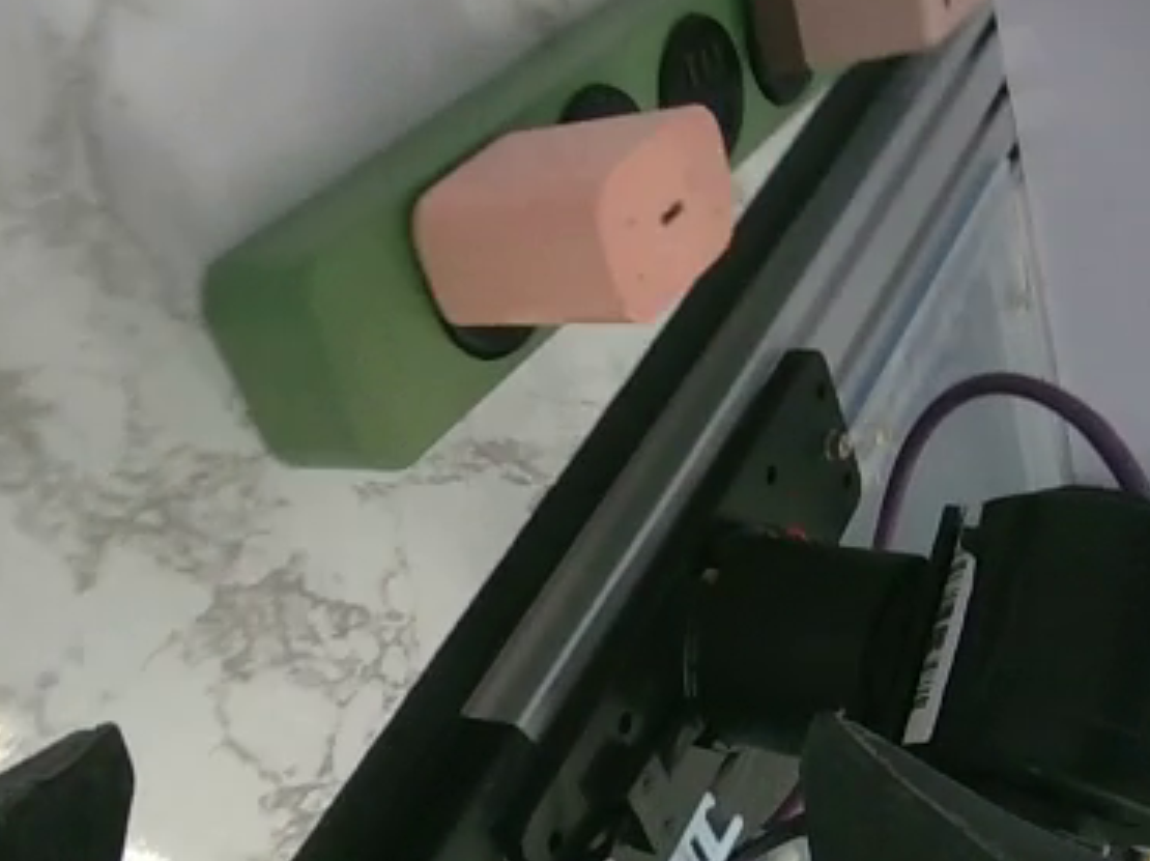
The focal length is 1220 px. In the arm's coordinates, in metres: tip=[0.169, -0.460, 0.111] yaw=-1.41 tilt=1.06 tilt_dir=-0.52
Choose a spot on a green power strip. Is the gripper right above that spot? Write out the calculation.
Green power strip: at (349, 318)
Where the gripper would land: (43, 660)
Gap right in the image ≈ 0.046 m
Gap up in the image ≈ 0.060 m
Image right, in the arm's axes = (cos(yaw), sin(yaw)) = (cos(-1.41), sin(-1.41)) = (0.160, -0.987)
Image up, in the arm's axes = (-sin(yaw), cos(yaw)) = (0.987, 0.160)
Move = gap right × image right + gap up × image up = 0.046 × (0.160, -0.987) + 0.060 × (0.987, 0.160) = (0.067, -0.036) m
Target = tip + move = (0.169, -0.460) + (0.067, -0.036) = (0.236, -0.496) m
Length of the move = √(0.067² + (-0.036)²) = 0.076 m
Lined up (within 0.02 m)? 0.076 ≥ 0.02, so no
